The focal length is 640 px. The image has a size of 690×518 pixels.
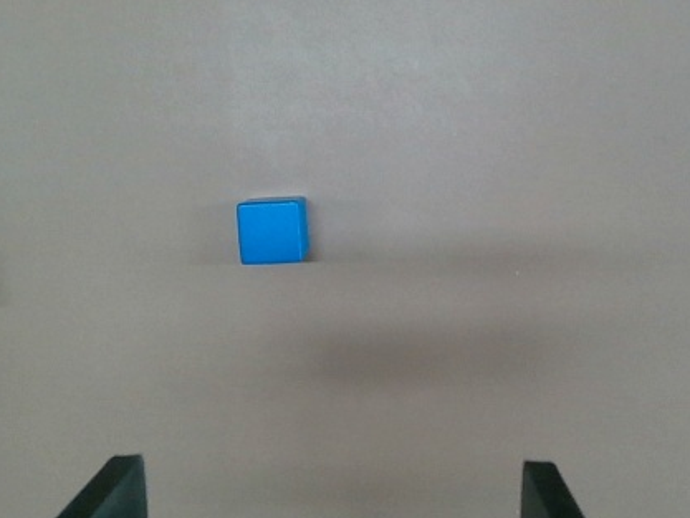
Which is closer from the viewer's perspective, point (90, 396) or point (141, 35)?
point (141, 35)

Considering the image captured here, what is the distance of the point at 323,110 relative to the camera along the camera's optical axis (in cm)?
54.0

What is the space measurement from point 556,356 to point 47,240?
0.464m

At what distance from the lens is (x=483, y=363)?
1.878ft

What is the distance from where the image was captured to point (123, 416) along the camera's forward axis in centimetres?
60.3

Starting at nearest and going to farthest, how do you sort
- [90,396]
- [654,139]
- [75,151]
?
[654,139] → [75,151] → [90,396]

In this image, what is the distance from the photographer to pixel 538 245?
1.804ft

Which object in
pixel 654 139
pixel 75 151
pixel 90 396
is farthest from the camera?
pixel 90 396

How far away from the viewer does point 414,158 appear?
21.37 inches

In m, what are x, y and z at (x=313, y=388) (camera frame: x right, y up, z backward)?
(-0.028, -0.117, -0.587)

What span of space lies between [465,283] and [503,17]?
227mm

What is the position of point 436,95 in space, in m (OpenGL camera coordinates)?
(0.077, 0.138, -0.532)

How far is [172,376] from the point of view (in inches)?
23.34

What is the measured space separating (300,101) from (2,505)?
1.552ft

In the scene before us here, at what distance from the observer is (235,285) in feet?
1.882

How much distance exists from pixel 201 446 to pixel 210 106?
0.308 metres

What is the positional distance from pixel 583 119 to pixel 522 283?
15.0cm

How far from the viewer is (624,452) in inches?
22.81

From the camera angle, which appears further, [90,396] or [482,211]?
[90,396]

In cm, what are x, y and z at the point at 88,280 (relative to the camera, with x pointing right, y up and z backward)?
(-22.7, -1.9, -58.1)

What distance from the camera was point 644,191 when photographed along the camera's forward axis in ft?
1.757

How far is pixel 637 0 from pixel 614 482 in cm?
42.9

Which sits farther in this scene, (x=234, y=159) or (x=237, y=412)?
(x=237, y=412)
